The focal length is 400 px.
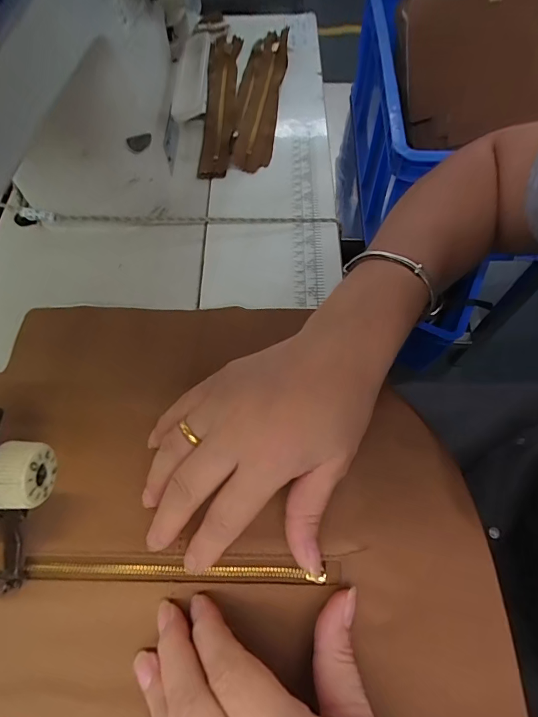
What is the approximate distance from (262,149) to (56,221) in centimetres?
19.2

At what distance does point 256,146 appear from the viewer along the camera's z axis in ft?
1.222

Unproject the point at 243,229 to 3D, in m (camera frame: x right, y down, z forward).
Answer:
(-0.021, -0.107, 0.330)

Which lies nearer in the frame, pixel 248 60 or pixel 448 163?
pixel 448 163

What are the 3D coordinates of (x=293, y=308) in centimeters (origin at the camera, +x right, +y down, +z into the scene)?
(1.8, -3.7, 29.7)

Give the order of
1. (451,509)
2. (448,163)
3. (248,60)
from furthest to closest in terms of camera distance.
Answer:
(248,60), (448,163), (451,509)

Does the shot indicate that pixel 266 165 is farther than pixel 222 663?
Yes

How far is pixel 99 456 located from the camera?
24.8 cm

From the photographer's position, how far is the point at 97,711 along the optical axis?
19.4cm

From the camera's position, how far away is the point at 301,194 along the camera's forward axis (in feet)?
1.158

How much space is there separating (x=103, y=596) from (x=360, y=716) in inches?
5.50

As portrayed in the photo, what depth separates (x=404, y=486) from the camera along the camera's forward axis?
0.239 m

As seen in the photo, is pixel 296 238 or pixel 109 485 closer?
pixel 109 485

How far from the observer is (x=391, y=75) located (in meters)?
0.567

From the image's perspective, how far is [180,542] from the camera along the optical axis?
0.742 feet

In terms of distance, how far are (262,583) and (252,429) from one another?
0.091 metres

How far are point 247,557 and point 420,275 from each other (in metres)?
0.195

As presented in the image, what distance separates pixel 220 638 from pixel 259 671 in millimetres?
22

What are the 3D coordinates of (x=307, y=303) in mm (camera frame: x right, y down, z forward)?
(29, -41, 301)

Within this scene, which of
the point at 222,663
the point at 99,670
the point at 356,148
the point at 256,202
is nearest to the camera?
the point at 222,663

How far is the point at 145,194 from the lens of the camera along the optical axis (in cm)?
31.7

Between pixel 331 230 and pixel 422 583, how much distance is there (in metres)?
0.260

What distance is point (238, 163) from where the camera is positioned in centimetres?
36.8
